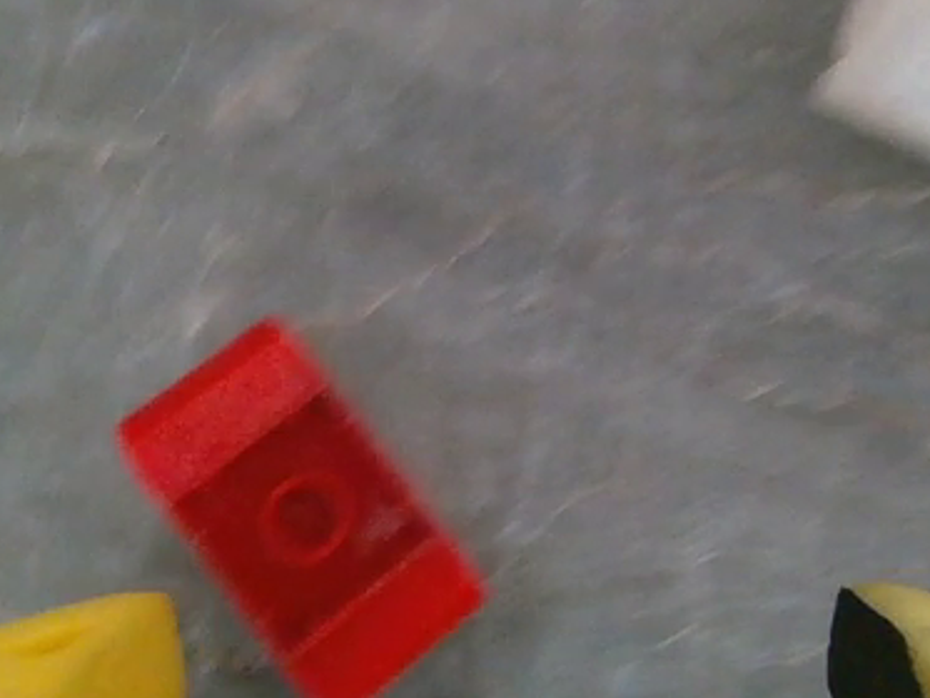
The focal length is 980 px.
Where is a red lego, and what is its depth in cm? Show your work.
Location: (307, 524)
Opposite edges: (190, 373), (411, 662)
Size in pixels = √((411 − 190)² + (662 − 373)²) = 364 px
Real size ≈ 5.8 cm
Depth = focal length × real size ÷ size in pixels = 980 × 5.8 ÷ 364 = 15.6 cm
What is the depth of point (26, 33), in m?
0.181
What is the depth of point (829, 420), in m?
0.197
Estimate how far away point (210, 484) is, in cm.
15.2
